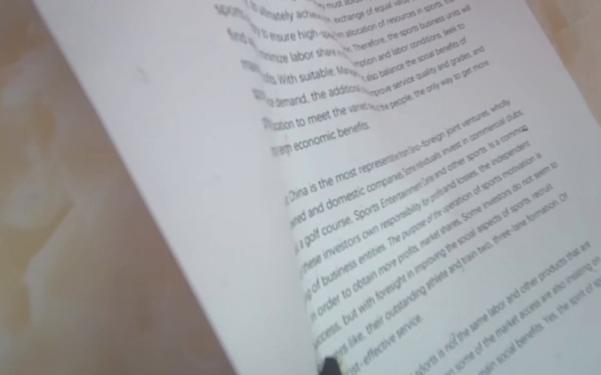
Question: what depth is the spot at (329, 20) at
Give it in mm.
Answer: 133 mm

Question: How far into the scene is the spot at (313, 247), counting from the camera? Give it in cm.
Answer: 10.5 cm

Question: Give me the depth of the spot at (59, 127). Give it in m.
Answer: 0.087 m

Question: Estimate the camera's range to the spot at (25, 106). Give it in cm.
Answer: 8.5 cm

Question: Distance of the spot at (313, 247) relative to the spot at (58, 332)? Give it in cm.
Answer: 6.2 cm

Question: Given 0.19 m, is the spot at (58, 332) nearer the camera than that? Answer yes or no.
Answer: yes

